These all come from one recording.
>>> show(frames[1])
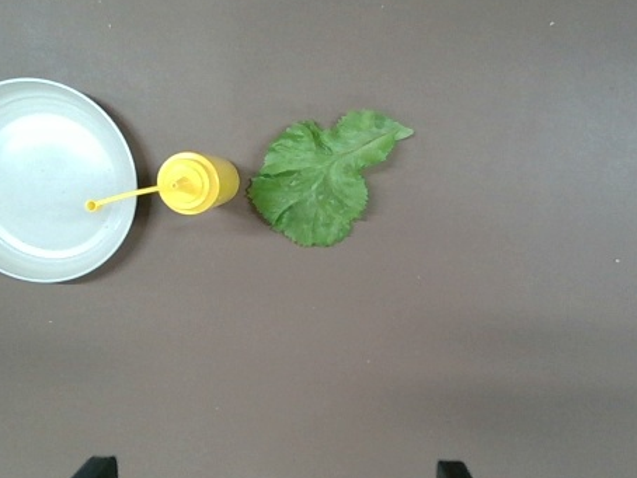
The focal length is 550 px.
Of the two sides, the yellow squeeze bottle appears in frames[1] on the left.
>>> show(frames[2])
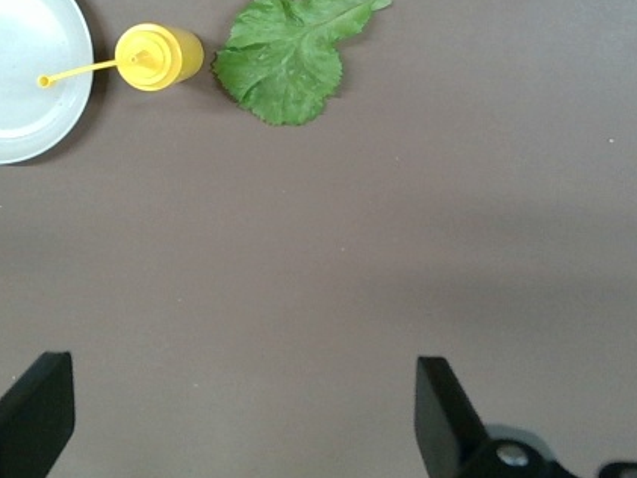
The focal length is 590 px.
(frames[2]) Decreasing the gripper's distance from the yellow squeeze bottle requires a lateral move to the left.
